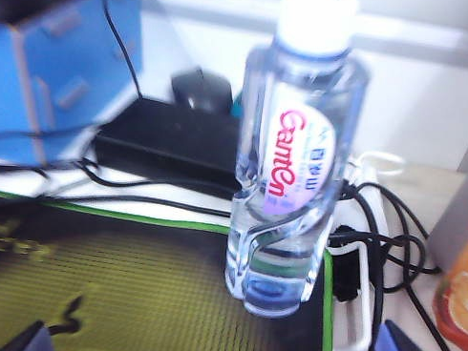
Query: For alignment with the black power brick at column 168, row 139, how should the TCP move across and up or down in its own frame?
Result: Left by 67 millimetres, then down by 95 millimetres
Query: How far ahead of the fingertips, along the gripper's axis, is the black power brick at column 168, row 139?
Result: Around 244 millimetres
